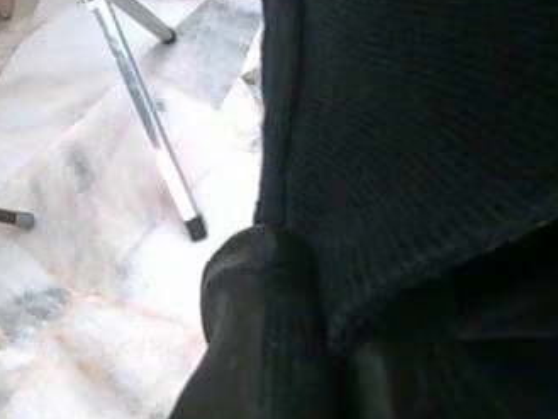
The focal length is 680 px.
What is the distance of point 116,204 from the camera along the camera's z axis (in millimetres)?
1016

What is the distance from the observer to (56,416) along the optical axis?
0.85 meters

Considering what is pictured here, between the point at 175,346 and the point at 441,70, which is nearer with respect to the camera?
the point at 441,70

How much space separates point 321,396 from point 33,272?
3.279 ft

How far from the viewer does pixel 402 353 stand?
2.40 inches

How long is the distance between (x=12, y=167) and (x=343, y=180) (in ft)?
3.76

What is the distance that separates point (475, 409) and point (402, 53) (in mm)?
34

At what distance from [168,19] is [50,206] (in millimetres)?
422

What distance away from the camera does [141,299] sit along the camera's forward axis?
2.992 ft

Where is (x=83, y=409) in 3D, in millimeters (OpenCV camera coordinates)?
(-248, 256, 848)

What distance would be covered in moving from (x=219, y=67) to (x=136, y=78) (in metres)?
0.26

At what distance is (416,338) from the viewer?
0.06 meters

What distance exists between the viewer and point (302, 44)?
0.258ft

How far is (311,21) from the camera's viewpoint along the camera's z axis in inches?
3.09

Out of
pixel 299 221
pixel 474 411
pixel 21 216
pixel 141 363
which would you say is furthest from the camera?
pixel 21 216

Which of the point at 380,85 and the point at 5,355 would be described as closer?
the point at 380,85

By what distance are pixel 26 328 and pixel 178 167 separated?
0.31m

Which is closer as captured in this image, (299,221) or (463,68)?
(463,68)

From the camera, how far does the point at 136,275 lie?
3.069ft

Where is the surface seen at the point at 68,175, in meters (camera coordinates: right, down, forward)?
(-0.335, -0.052, 1.077)

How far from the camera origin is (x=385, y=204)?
68 mm

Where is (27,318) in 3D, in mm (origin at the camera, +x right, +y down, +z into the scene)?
(-356, 155, 947)

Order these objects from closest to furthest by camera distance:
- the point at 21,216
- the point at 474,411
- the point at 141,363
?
the point at 474,411 < the point at 141,363 < the point at 21,216
